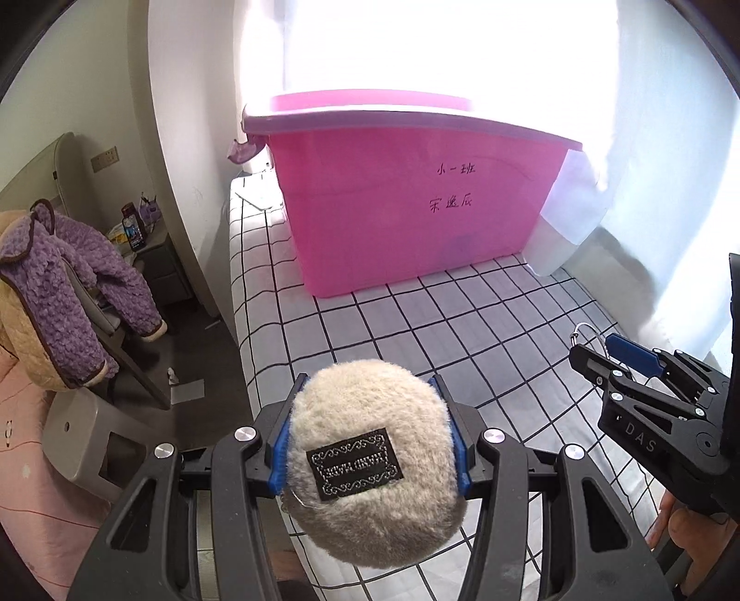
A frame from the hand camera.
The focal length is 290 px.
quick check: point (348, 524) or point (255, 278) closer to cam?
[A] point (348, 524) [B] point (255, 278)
A
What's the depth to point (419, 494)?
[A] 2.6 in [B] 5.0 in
A
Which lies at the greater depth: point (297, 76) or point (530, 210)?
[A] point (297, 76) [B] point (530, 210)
A
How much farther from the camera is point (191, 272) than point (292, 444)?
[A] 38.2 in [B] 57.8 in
A
